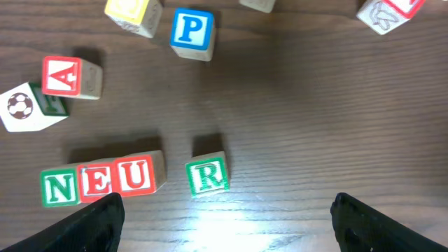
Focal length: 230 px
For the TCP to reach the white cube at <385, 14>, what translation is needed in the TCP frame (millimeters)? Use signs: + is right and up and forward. (125, 73, 126)
